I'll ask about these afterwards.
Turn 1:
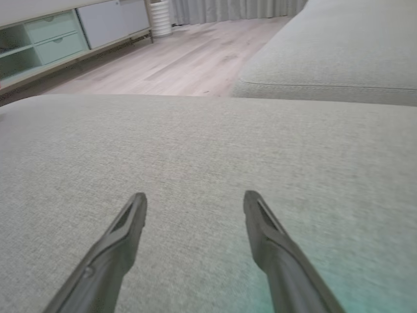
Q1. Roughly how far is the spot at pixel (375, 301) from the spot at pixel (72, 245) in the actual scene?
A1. The 3D distance between the spot at pixel (375, 301) and the spot at pixel (72, 245) comes to 14.6 centimeters.

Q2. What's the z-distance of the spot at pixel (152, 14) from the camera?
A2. From where the picture was taken, the spot at pixel (152, 14) is about 293.0 centimeters away.

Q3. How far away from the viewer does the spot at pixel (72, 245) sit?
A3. The photo places the spot at pixel (72, 245) at a depth of 12.7 centimeters.

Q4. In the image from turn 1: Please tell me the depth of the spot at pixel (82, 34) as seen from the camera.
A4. The camera's distance to the spot at pixel (82, 34) comes out to 206.3 centimeters.

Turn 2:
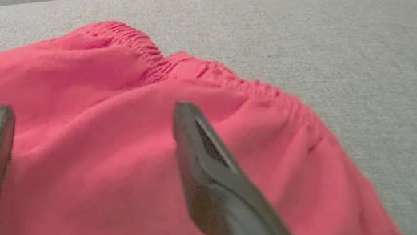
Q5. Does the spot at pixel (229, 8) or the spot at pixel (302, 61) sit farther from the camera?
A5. Of the spot at pixel (229, 8) and the spot at pixel (302, 61), the more remote from the camera is the spot at pixel (229, 8).

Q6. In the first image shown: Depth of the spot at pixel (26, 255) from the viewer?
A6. Measured from the camera, the spot at pixel (26, 255) is 12.6 centimeters away.

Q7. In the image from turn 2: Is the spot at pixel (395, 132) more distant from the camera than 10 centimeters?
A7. yes

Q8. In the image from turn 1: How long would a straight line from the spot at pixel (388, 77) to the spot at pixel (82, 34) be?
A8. The segment joining the spot at pixel (388, 77) and the spot at pixel (82, 34) has a length of 233.8 centimeters.

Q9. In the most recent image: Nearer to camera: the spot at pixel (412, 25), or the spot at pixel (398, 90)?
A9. Of the two, the spot at pixel (412, 25) and the spot at pixel (398, 90), the one nearest the camera is the spot at pixel (398, 90).

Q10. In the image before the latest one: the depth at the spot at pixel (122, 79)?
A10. Seen from the camera, the spot at pixel (122, 79) lies at a depth of 184.5 centimeters.

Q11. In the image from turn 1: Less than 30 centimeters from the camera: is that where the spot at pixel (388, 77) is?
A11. no

